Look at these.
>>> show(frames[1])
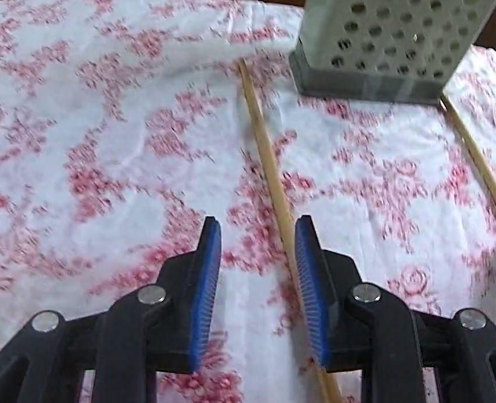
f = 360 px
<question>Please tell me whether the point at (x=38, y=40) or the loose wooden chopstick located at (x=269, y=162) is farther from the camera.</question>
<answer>point at (x=38, y=40)</answer>
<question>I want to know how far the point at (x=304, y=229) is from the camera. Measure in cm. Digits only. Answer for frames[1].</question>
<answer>11.2</answer>
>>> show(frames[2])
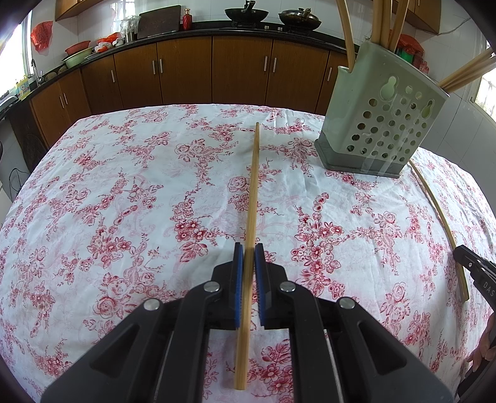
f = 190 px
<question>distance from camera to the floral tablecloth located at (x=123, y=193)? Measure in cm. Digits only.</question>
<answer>15.4</answer>
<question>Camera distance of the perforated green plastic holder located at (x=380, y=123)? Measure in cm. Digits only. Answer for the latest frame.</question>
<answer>14.8</answer>
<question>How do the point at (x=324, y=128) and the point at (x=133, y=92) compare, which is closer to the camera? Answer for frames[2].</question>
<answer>point at (x=324, y=128)</answer>
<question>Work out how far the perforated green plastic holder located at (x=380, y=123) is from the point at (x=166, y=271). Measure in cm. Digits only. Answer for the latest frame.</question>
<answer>22.8</answer>
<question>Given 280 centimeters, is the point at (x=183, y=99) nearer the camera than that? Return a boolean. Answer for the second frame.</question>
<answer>true</answer>
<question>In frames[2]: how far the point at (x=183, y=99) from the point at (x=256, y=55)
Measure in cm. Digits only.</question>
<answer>59.4</answer>
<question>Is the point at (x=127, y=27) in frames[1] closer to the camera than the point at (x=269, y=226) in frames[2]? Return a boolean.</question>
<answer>false</answer>
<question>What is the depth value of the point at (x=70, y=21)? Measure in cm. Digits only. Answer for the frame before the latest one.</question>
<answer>26.1</answer>
